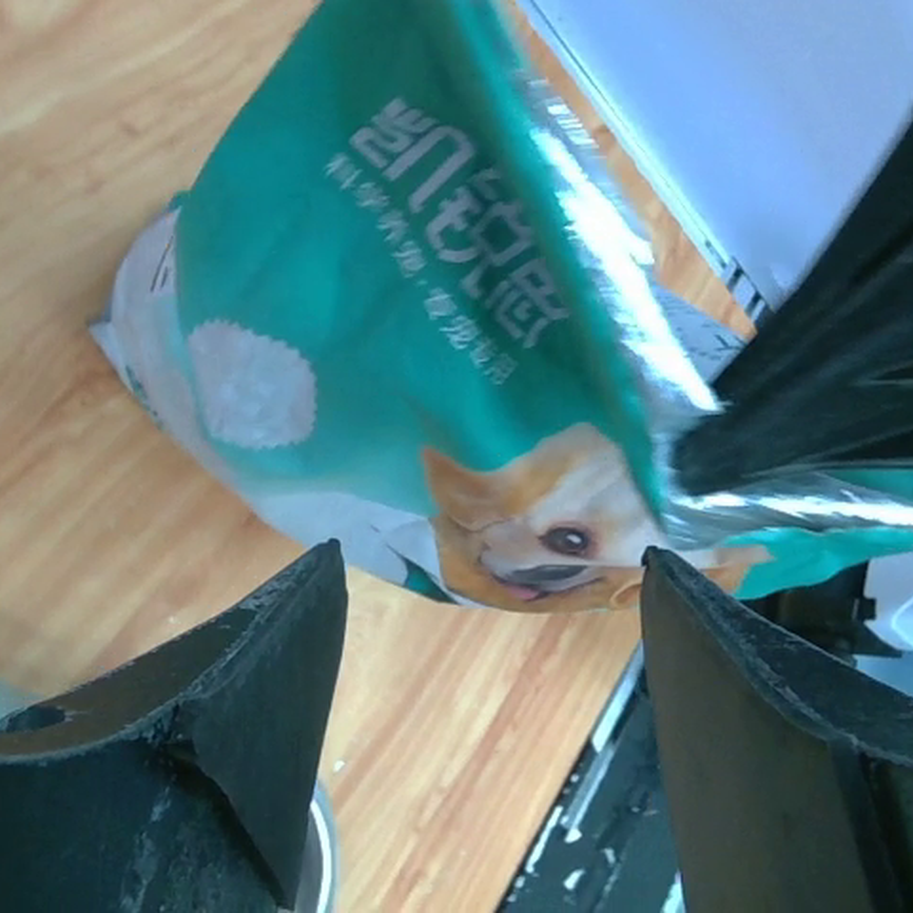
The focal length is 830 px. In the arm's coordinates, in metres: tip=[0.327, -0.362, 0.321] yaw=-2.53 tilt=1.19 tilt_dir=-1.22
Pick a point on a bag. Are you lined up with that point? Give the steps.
Bag: pixel (402, 288)
Where the gripper would land if lowered straight down: (151, 614)
Offset right in the image ≈ -0.013 m, after correcting for the viewing angle (in raw pixels, the point is right of the landing spot)
Offset up in the image ≈ 0.057 m
Image right, in the arm's axes = (cos(yaw), sin(yaw)) = (cos(-2.53), sin(-2.53)) = (-0.819, -0.574)
Image up, in the arm's axes = (-sin(yaw), cos(yaw)) = (0.574, -0.819)
Move = offset right · image right + offset up · image up = -0.013 · (-0.819, -0.574) + 0.057 · (0.574, -0.819) = (0.043, -0.039) m
Target = tip + move = (0.327, -0.362) + (0.043, -0.039) = (0.370, -0.401) m
Length of the move = √(0.043² + (-0.039)²) = 0.058 m
Lined up (within 0.02 m)? 0.058 ≥ 0.02, so no
